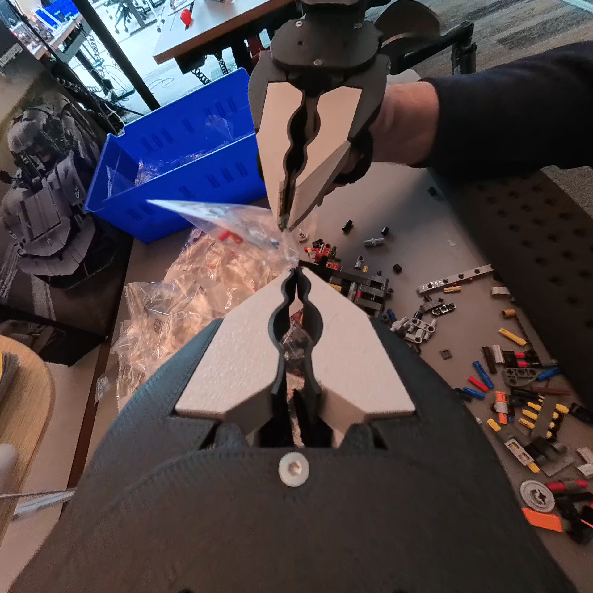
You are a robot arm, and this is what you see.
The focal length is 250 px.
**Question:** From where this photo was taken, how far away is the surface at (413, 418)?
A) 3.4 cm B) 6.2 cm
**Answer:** B

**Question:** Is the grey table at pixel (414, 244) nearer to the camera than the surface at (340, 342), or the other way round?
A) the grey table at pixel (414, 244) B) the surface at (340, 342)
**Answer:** B

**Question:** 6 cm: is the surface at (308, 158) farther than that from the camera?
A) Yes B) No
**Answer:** A

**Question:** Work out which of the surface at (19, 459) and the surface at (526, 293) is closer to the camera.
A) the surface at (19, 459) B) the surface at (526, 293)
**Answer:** A

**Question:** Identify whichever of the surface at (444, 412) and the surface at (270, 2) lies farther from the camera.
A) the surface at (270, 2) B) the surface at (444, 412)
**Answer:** A

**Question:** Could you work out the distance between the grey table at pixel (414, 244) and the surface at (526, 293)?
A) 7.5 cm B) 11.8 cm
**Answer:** B

